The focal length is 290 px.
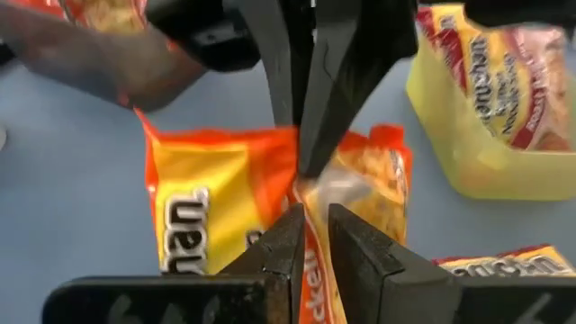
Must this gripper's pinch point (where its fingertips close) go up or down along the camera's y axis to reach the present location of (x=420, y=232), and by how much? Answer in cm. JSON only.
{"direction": "down", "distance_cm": 3.3}

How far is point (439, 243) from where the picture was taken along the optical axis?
0.714 feet

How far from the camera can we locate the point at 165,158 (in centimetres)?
10.0

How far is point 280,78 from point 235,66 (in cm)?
8.0

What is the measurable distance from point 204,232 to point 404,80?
1.092 ft

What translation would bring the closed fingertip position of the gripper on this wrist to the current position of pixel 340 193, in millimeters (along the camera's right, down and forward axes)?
(9, -8, 1)

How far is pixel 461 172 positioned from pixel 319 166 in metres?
0.176

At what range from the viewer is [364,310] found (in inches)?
2.74

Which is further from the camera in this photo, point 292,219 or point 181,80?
point 181,80

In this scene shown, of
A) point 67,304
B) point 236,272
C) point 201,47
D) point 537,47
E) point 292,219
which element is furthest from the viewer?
point 537,47

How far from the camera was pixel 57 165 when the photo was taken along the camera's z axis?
0.233 metres

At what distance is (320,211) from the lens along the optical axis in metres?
0.108

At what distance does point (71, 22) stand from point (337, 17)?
0.226m

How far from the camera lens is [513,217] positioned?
0.239 metres

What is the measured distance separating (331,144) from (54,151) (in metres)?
0.249

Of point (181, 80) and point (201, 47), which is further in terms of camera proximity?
point (181, 80)

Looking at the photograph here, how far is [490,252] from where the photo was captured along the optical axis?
21.6cm

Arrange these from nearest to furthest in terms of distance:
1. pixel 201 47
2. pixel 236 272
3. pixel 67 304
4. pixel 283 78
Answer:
1. pixel 67 304
2. pixel 236 272
3. pixel 283 78
4. pixel 201 47

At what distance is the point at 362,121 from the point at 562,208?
0.619 ft

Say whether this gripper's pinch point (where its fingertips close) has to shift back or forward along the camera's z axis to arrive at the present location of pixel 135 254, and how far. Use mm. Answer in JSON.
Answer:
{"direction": "forward", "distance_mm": 83}

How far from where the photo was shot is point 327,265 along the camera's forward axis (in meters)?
0.109

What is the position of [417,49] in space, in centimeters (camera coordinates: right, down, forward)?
(5.6, -5.1, 12.8)

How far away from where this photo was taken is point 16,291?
0.565ft

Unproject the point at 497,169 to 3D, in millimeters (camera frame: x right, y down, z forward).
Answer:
(149, 3, 208)

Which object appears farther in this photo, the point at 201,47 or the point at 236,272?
the point at 201,47

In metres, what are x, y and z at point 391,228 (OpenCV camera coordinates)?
(0.040, 0.025, 0.116)

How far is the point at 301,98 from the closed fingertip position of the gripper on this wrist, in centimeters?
4.8
